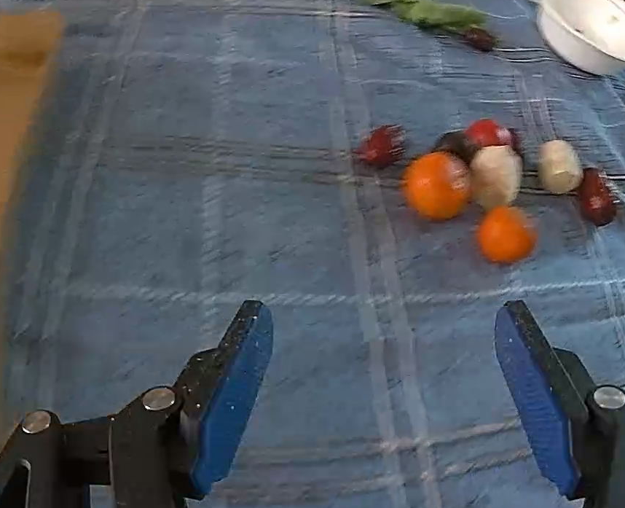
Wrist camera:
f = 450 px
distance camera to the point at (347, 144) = 0.252 metres
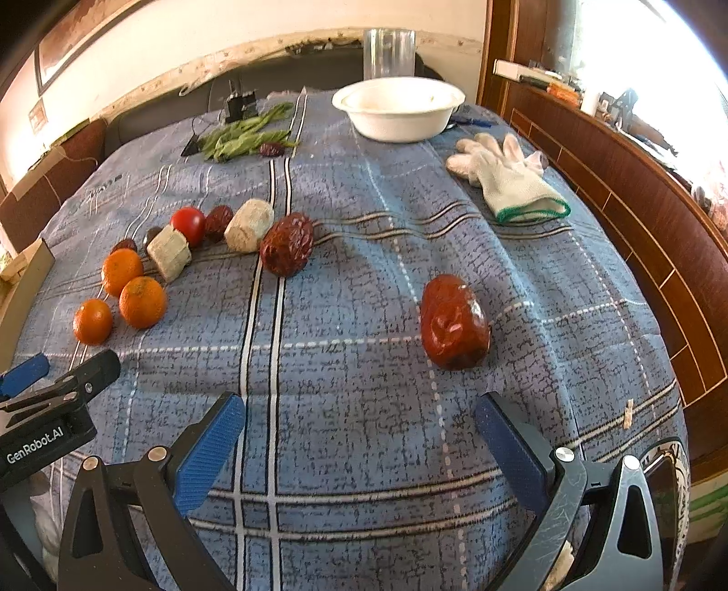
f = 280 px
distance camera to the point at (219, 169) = 0.233 metres
